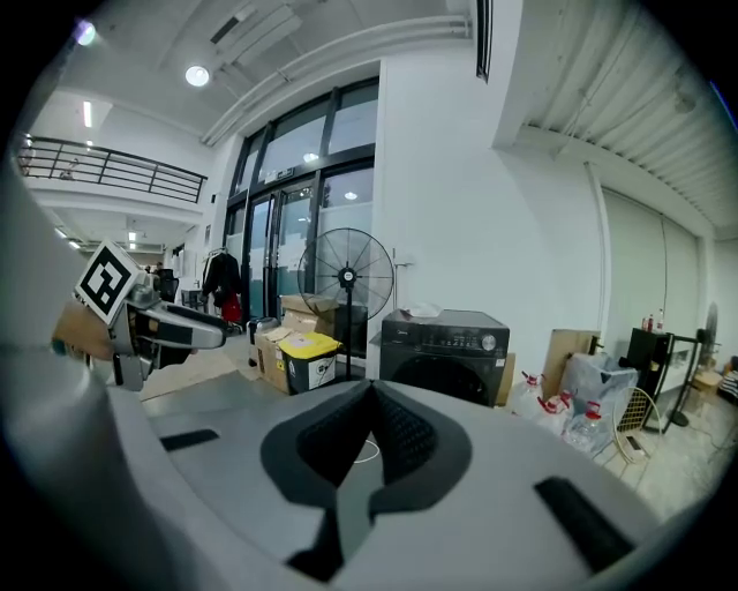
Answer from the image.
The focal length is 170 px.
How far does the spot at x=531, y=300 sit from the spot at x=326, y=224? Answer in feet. 8.1 feet
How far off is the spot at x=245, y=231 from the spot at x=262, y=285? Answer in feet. 4.0 feet
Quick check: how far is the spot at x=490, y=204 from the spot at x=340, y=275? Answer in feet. 4.8 feet
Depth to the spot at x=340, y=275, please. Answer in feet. 4.7 feet
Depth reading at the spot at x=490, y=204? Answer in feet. 4.2 feet
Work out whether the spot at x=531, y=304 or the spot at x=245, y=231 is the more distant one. The spot at x=245, y=231
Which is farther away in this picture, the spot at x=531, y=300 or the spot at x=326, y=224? The spot at x=326, y=224
